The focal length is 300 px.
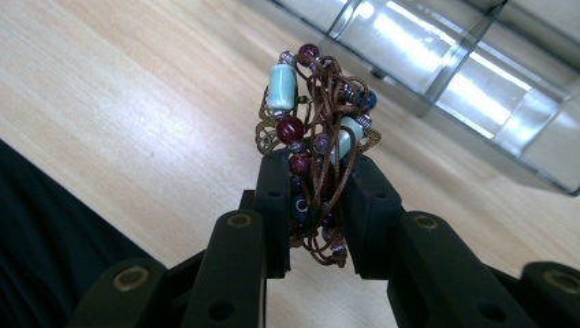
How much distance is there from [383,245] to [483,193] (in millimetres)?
118

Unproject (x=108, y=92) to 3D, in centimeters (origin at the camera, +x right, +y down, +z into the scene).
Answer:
(-11.0, -4.3, 17.9)

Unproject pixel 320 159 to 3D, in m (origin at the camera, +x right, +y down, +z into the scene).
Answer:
(0.010, -0.001, 0.093)

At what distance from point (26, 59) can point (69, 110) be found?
4.1 cm

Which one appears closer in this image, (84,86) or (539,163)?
(539,163)

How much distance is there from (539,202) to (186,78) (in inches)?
8.23

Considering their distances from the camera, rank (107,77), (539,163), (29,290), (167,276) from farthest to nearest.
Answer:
(29,290) → (107,77) → (539,163) → (167,276)

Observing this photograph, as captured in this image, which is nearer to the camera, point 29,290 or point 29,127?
point 29,127

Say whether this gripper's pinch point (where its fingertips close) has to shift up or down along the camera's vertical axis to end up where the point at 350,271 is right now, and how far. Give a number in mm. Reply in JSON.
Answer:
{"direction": "down", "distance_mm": 56}

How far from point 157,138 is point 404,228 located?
0.506 ft

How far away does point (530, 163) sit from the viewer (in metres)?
0.16

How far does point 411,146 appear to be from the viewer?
165mm

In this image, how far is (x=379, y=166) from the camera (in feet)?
0.55

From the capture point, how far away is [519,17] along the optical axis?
0.504 feet

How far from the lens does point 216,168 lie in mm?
176

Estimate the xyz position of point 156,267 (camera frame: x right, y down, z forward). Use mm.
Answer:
(-27, 21, 59)

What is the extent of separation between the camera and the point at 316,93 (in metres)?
0.09

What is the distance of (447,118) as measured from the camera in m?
0.16

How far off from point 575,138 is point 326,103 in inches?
6.04

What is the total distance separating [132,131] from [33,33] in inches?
3.43

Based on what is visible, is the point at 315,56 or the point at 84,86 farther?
the point at 84,86

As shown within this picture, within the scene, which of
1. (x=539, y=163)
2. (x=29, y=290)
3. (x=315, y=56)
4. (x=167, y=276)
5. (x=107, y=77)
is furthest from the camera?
(x=29, y=290)

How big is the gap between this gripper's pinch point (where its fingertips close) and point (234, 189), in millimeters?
76

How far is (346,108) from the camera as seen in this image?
0.300 ft

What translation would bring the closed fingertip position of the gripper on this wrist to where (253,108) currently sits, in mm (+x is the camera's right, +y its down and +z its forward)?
(-29, -38, 59)

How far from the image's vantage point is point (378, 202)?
0.07 meters

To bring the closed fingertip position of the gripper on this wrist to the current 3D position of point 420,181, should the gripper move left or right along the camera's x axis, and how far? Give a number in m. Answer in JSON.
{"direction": "right", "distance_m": 0.064}
